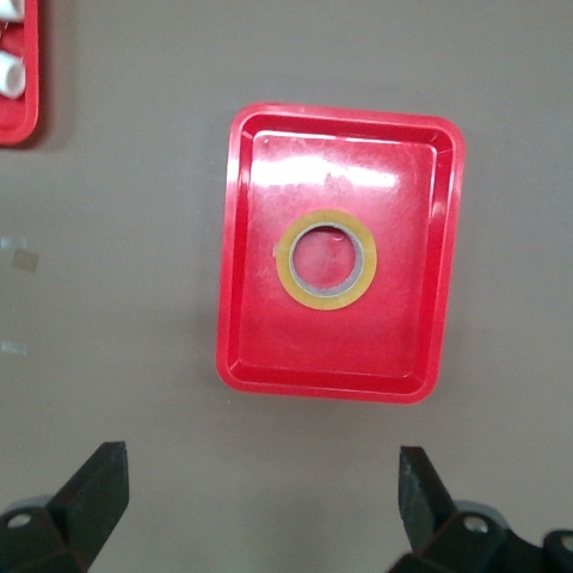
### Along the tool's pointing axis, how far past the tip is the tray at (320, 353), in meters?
0.403m.

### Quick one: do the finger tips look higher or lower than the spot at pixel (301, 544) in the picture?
Higher.

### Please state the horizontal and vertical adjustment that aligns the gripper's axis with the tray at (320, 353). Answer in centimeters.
4.3cm right / 6.8cm down.

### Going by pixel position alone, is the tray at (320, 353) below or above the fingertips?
Above.

